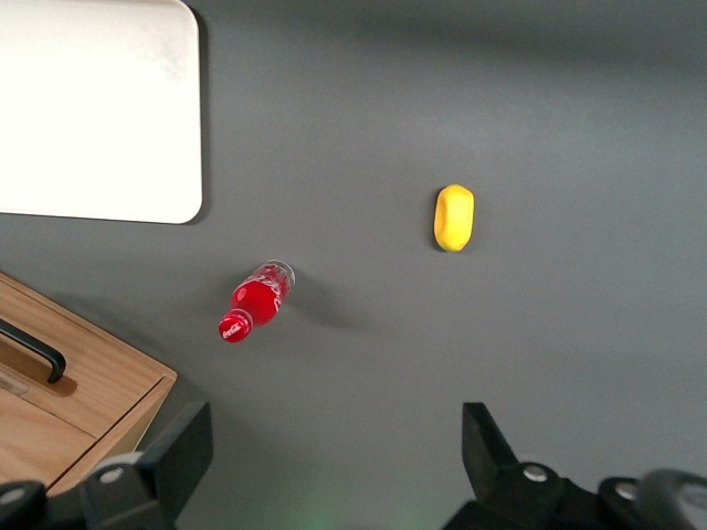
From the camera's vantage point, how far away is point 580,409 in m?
0.62

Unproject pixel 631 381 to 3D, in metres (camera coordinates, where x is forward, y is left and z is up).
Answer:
(0.610, -0.394, -0.168)

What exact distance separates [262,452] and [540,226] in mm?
518

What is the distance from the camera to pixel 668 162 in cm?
54.1

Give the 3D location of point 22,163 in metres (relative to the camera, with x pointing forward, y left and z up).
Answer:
(0.547, 0.436, 0.132)

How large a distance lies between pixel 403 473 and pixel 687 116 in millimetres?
622

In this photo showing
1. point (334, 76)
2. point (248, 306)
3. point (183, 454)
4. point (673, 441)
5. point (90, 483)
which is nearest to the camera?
point (90, 483)

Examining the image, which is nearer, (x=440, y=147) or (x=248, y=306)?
(x=248, y=306)

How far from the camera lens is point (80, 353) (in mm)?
537

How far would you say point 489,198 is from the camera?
0.55m

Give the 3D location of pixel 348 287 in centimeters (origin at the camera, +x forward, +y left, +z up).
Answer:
(58.2, 1.4, -3.0)

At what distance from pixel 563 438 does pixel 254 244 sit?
0.54m

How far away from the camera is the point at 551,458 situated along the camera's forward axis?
0.64 metres

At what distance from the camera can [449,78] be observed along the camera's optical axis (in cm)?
52.0

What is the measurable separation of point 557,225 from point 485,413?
0.50m

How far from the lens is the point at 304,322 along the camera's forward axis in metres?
0.59

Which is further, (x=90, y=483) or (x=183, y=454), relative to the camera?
(x=183, y=454)

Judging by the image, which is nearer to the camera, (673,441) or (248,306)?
(248,306)

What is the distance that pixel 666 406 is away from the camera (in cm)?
61.9

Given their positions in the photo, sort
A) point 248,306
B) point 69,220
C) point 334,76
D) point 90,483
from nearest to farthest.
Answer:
point 90,483, point 248,306, point 334,76, point 69,220

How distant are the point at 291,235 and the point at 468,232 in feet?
0.75

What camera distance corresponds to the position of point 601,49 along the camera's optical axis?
511 millimetres

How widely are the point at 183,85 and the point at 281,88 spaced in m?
0.12
